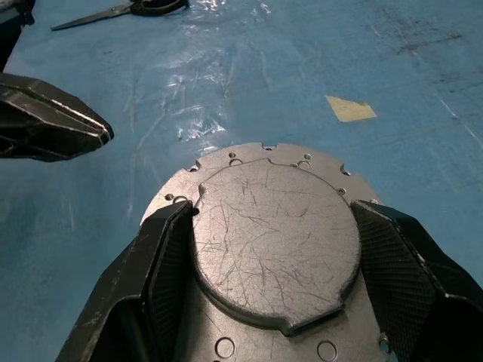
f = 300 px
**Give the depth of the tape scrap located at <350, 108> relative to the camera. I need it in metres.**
0.200 metres

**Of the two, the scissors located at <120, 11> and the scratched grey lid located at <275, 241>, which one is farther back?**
the scissors

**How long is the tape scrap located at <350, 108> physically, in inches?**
1.1 inches

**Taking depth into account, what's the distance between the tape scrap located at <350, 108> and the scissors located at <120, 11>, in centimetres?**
26.6 centimetres

